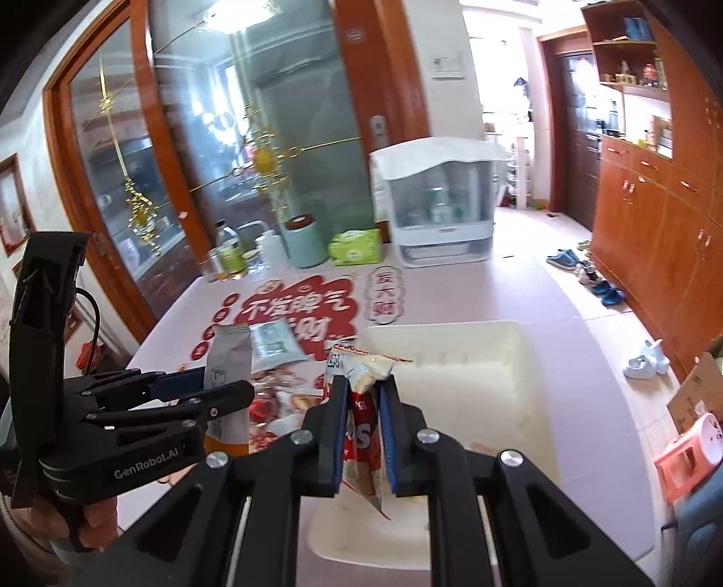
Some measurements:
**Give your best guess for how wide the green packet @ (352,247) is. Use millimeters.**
Something like 92 mm.

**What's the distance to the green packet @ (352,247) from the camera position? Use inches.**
Roughly 27.3 in.

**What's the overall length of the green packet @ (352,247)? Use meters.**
Roughly 0.139 m at its longest.

